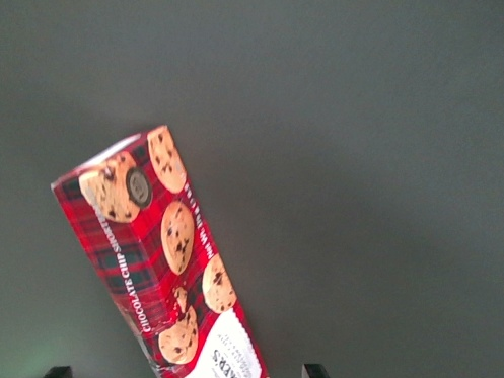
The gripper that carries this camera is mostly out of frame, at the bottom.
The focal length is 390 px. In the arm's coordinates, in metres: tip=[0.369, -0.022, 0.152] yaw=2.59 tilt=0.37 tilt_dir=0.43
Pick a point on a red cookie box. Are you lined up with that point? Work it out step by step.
Red cookie box: pixel (175, 286)
Going straight down, the gripper lands at: (237, 222)
Error right in the image ≈ -0.030 m
Error up in the image ≈ -0.020 m
Image right, in the arm's axes = (cos(yaw), sin(yaw)) = (cos(2.59), sin(2.59)) = (-0.852, 0.524)
Image up, in the arm's axes = (-sin(yaw), cos(yaw)) = (-0.524, -0.852)
Move = error right · image right + error up · image up = -0.030 · (-0.852, 0.524) + (-0.020) · (-0.524, -0.852) = (0.036, 0.001) m
Goal = tip + move = (0.369, -0.022) + (0.036, 0.001) = (0.405, -0.021) m
Distance to move = √(0.036² + 0.001²) = 0.036 m
Lined up (within 0.02 m)? 0.036 ≥ 0.02, so no
